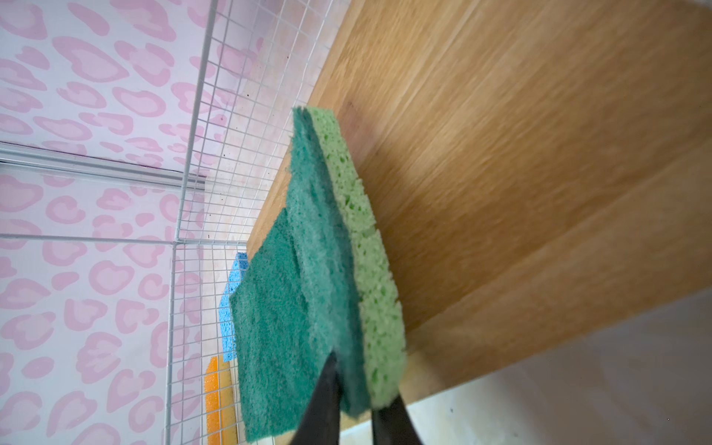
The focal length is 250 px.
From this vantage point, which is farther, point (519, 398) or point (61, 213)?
point (61, 213)

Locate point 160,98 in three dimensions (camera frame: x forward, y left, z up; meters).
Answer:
(0.436, 0.340, 0.206)

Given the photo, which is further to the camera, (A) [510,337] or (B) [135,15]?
(B) [135,15]

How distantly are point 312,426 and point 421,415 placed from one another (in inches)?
2.89

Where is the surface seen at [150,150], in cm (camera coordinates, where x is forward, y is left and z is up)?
(56.1, 46.0, 15.4)

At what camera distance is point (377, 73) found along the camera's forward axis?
0.427 ft

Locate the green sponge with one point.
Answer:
(327, 251)

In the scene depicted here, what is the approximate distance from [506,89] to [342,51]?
114mm

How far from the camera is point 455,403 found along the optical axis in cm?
10.0

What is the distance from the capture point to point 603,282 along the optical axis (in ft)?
0.198

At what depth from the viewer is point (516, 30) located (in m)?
0.079

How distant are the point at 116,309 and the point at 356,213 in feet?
2.311

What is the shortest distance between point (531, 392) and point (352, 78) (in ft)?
0.521

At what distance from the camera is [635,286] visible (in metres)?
0.056

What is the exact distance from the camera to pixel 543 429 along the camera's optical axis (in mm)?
78

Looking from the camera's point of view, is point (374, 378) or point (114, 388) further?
point (114, 388)

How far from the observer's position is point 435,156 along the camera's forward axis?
0.327 feet

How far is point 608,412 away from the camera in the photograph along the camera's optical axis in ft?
0.221
